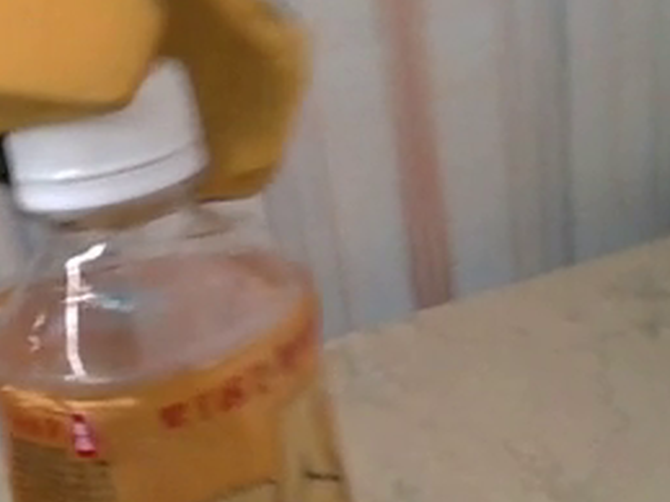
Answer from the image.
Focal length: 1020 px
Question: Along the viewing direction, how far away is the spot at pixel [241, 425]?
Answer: 15.8 centimetres.

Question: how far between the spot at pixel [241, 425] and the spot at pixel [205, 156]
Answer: 4.8 centimetres.

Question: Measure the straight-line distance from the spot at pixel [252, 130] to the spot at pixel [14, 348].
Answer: 5.5 centimetres.

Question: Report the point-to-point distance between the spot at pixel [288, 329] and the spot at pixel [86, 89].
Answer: 5.0 centimetres.

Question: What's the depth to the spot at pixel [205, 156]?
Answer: 17.6 centimetres.

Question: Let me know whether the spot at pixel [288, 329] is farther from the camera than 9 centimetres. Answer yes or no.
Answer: Yes.

